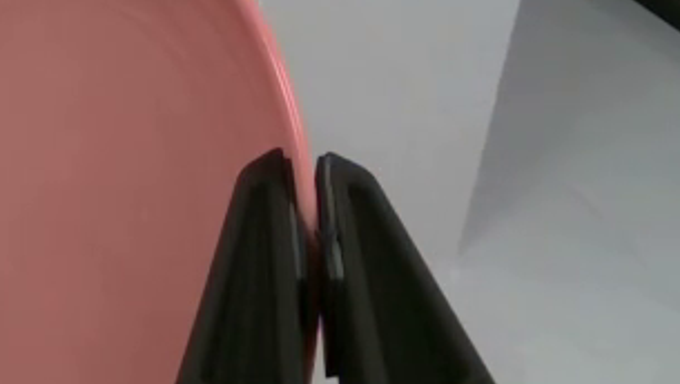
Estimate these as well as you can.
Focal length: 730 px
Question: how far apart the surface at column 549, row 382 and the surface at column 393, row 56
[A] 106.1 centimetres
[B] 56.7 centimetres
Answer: B

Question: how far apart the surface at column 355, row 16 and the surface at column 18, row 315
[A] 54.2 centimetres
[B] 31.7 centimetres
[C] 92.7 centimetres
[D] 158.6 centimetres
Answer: C

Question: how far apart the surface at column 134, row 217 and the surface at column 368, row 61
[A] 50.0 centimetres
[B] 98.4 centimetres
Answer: B

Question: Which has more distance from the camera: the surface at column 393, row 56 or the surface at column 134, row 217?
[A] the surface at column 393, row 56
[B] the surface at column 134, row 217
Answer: A

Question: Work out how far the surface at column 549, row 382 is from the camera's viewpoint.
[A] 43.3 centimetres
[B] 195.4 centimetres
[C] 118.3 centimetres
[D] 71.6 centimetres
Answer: C

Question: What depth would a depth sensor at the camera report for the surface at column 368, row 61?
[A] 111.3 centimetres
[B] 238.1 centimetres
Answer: A

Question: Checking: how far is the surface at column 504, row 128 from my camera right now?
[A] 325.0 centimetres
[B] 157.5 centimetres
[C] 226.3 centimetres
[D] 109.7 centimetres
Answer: B

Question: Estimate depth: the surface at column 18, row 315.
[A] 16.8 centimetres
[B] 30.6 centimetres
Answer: A

